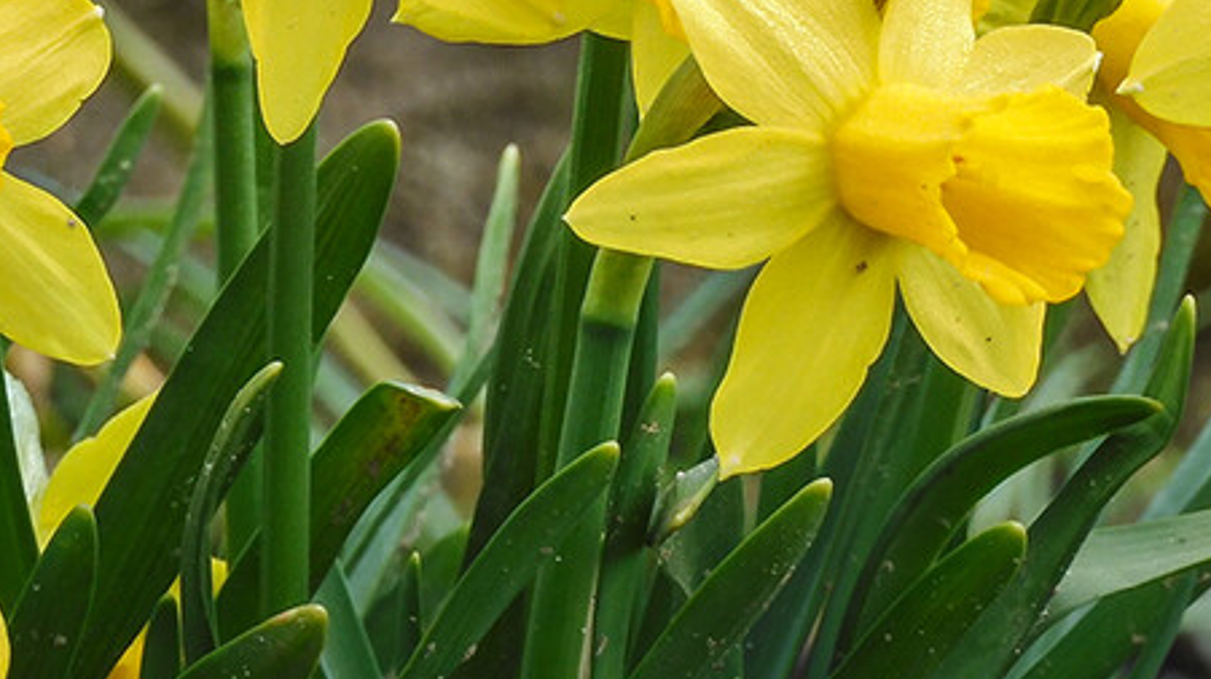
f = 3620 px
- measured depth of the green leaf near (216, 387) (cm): 37.6
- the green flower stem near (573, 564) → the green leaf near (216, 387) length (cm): 4.3
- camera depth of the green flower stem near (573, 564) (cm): 35.8
